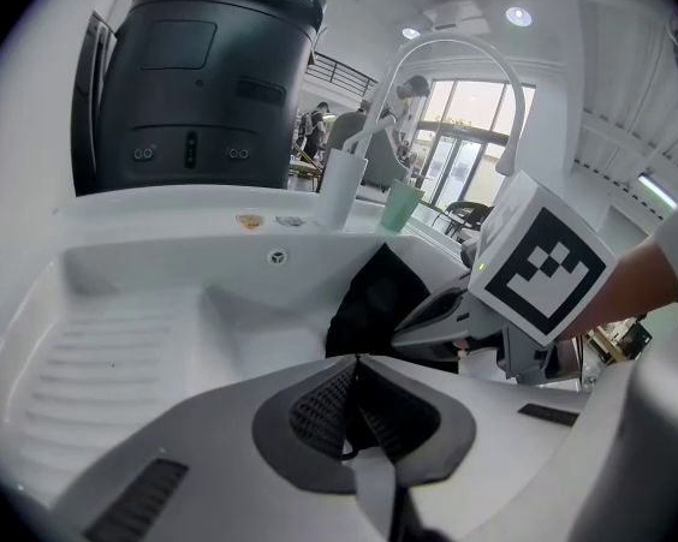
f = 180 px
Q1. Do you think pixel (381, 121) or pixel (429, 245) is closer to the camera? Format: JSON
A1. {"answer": "pixel (381, 121)"}

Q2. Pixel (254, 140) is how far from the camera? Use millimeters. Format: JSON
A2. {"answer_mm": 378}

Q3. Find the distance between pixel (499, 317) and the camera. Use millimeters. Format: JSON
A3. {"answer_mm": 89}

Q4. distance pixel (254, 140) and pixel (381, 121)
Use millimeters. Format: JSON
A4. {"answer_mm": 373}

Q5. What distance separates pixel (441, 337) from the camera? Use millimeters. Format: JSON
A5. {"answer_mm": 125}

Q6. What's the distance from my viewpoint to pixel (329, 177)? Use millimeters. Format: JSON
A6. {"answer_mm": 235}

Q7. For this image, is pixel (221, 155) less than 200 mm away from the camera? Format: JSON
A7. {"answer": false}

